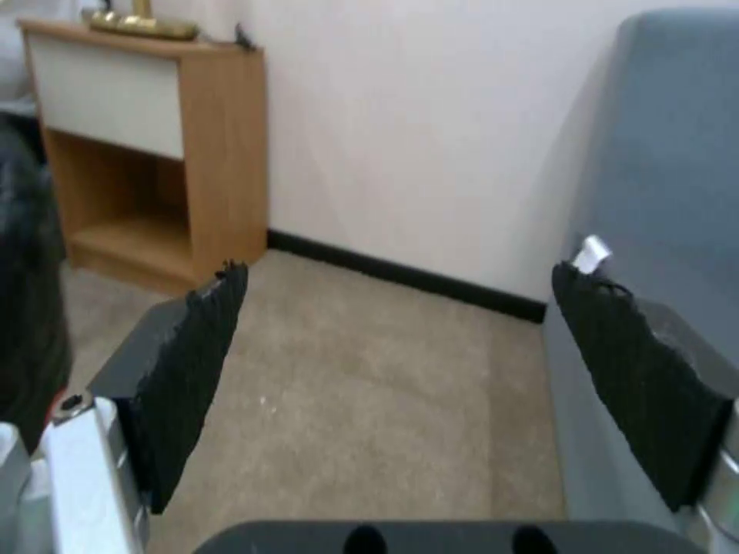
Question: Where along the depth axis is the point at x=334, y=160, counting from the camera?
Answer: 104.9 cm

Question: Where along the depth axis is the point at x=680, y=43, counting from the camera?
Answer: 66.1 cm

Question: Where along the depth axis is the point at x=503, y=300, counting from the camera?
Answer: 102.1 cm

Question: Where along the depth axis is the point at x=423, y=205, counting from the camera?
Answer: 101.4 cm

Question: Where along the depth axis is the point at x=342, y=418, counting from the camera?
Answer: 70.8 cm

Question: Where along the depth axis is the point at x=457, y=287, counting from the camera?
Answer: 104.6 cm

